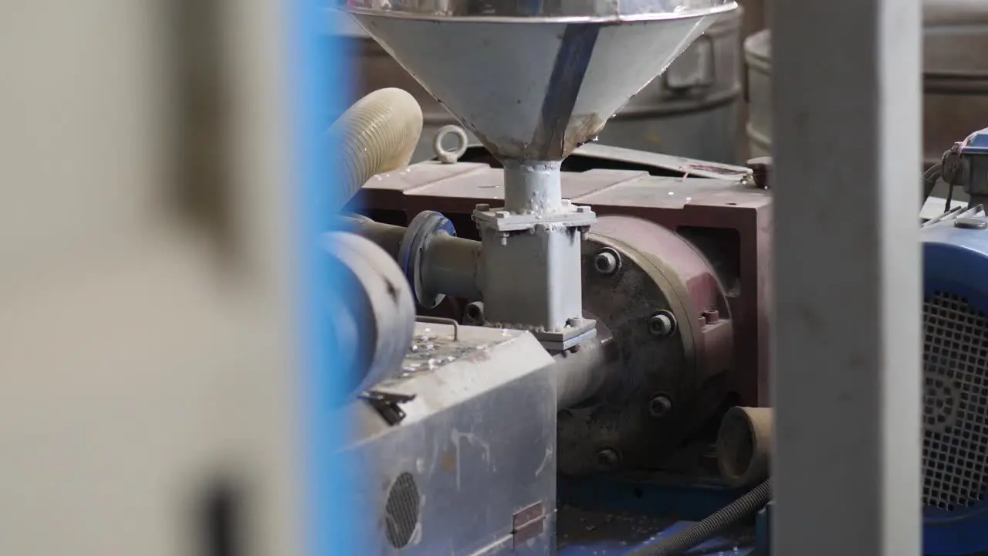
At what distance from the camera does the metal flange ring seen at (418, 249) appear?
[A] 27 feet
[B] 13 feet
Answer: [B] 13 feet
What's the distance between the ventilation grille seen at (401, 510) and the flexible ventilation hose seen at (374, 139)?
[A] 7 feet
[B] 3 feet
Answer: [B] 3 feet
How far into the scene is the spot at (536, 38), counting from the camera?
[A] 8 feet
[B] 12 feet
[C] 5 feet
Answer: [B] 12 feet
